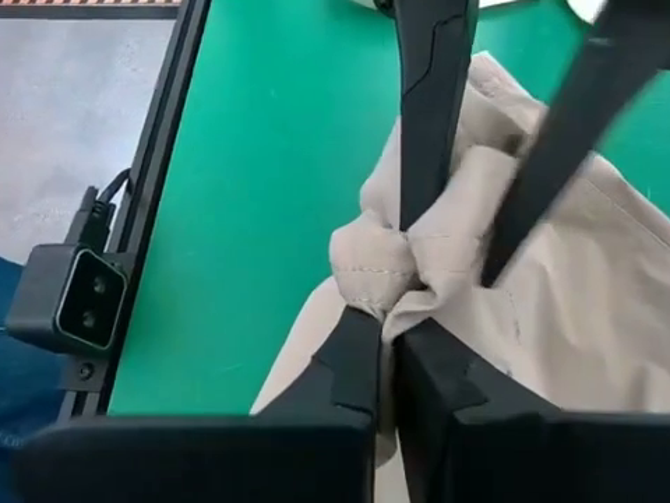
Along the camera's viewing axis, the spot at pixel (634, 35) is 84 mm out.
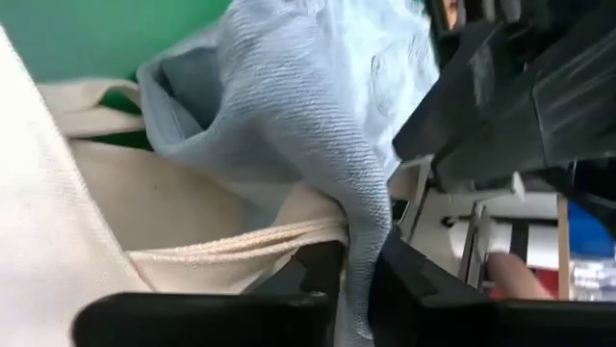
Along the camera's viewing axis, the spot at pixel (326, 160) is 80 mm out.
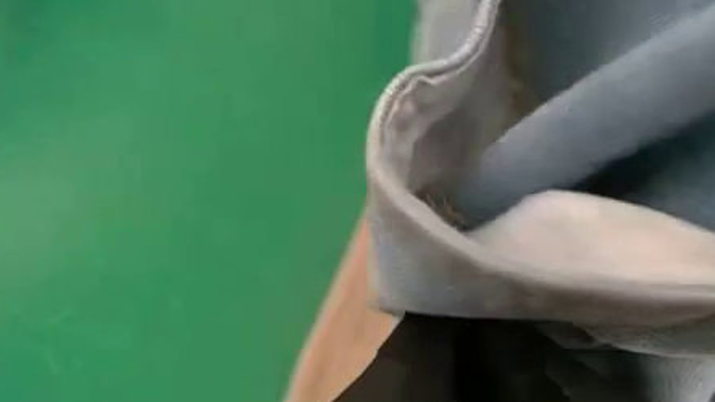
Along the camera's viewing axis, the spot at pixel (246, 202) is 350 mm out.
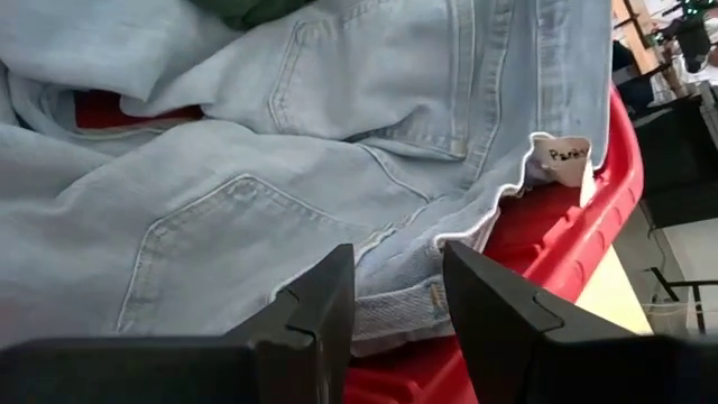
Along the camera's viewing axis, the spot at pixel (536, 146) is 209 mm out.
